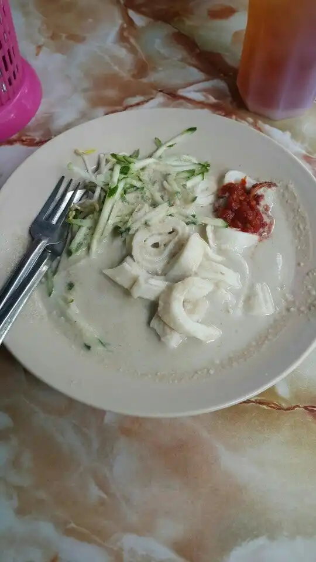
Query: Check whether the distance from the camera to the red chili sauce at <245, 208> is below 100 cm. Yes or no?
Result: yes
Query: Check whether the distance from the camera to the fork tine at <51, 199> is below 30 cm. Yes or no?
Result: no
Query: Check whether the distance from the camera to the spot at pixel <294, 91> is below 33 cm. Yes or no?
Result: no
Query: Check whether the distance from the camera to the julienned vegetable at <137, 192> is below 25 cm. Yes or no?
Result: no
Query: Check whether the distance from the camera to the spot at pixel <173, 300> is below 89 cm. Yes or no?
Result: yes
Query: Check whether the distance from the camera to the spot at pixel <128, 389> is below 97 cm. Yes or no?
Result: yes
